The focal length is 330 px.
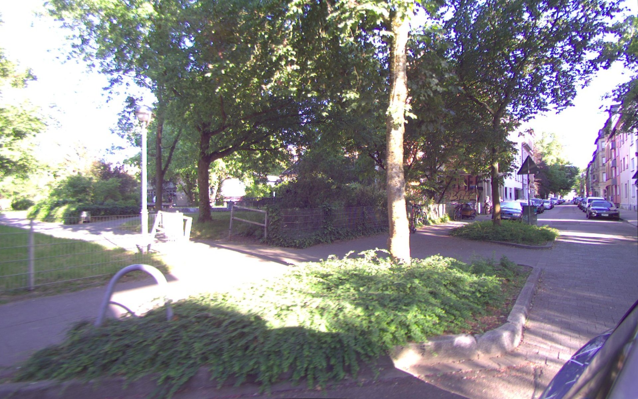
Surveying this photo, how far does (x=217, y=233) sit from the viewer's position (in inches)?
508

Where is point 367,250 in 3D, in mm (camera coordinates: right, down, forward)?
(1526, 1538, 9637)

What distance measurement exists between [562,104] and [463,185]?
19.9 metres

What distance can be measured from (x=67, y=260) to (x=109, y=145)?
55.9 ft

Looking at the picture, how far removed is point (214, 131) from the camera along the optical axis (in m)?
15.5

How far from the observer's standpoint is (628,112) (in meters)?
17.0

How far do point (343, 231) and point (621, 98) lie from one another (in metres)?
16.6

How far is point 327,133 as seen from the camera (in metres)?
19.2

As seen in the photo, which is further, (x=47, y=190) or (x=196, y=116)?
(x=47, y=190)

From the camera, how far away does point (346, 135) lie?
783 inches

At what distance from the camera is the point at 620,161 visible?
160 ft

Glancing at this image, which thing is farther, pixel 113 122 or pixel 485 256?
pixel 113 122

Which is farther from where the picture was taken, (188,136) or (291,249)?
(188,136)

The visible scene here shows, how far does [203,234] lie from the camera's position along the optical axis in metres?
12.8

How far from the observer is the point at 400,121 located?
16.8 ft

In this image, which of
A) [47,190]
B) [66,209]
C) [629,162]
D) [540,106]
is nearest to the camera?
[540,106]

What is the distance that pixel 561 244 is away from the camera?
9.60 metres

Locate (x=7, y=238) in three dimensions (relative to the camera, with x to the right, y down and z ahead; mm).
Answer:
(-11286, 1513, 12134)

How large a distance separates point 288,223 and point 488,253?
7.01 meters

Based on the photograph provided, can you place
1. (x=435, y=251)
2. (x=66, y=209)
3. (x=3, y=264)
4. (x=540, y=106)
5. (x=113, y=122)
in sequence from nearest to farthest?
(x=3, y=264) < (x=435, y=251) < (x=540, y=106) < (x=113, y=122) < (x=66, y=209)

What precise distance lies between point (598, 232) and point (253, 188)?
31565 millimetres

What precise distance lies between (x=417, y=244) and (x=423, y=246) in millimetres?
708

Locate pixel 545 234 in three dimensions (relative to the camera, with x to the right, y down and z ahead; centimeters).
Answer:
(728, 116, 1039)
